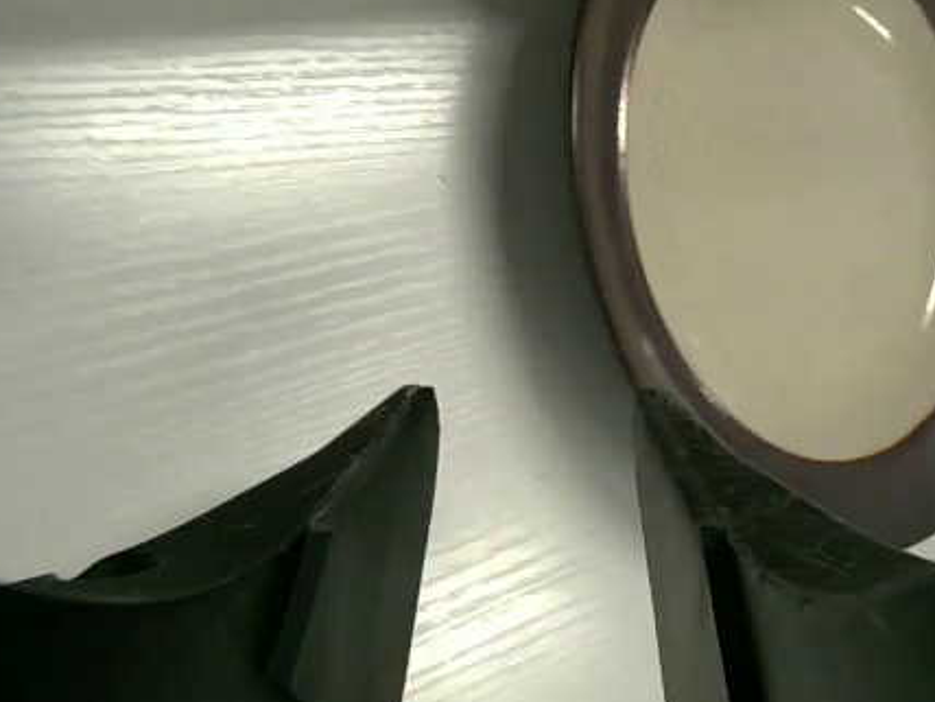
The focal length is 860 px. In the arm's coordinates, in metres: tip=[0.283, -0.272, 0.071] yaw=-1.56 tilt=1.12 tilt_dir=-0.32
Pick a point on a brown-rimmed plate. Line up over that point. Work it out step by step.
Brown-rimmed plate: pixel (822, 167)
Spot straight below the gripper: (394, 408)
Offset right in the image ≈ 0.147 m
Offset up in the image ≈ 0.081 m
Image right, in the arm's axes = (cos(yaw), sin(yaw)) = (cos(-1.56), sin(-1.56)) = (0.011, -1.000)
Image up, in the arm's axes = (-sin(yaw), cos(yaw)) = (1.000, 0.011)
Move = offset right * image right + offset up * image up = 0.147 * (0.011, -1.000) + 0.081 * (1.000, 0.011) = (0.083, -0.146) m
Goal = tip + move = (0.283, -0.272) + (0.083, -0.146) = (0.366, -0.418) m
Distance to move = sqrt(0.083^2 + (-0.146)^2) = 0.168 m
Lined up before moving (within 0.02 m)? 0.168 >= 0.02, so no
